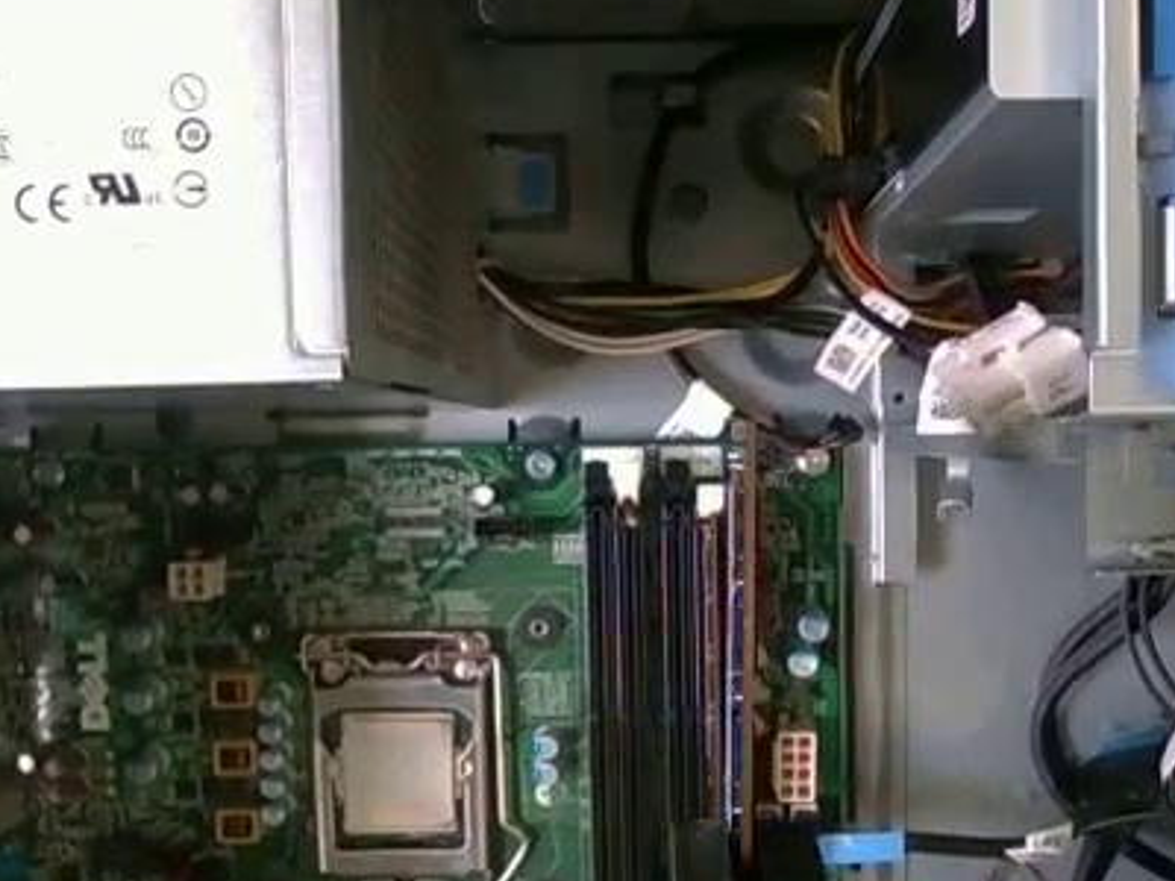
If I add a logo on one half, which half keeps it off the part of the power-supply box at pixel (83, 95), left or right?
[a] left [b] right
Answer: b
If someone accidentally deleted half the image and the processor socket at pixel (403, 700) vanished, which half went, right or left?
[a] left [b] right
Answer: a
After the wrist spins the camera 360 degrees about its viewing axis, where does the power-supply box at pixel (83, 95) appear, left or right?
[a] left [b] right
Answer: a
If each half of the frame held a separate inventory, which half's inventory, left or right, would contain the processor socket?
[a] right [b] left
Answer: b
